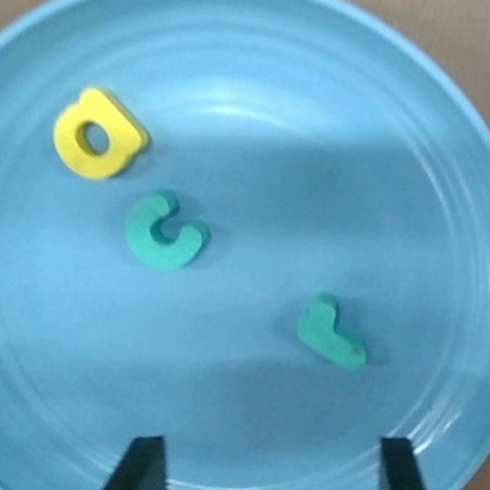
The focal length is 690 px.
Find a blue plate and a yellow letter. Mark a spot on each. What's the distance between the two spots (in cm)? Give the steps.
Blue plate: at (340, 174), depth ≈ 21.9 cm
Yellow letter: at (98, 107), depth ≈ 21.2 cm
Offset in the image plane ≈ 7.8 cm
Depth offset = 21.9 - 21.2 = 0.7 cm
Total distance = sqrt(offset in the image plane^2 + depth offset^2) = sqrt(7.8^2 + 0.7^2) = 7.8 cm
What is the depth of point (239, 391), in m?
0.238
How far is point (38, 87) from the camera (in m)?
0.210
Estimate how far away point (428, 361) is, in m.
0.228
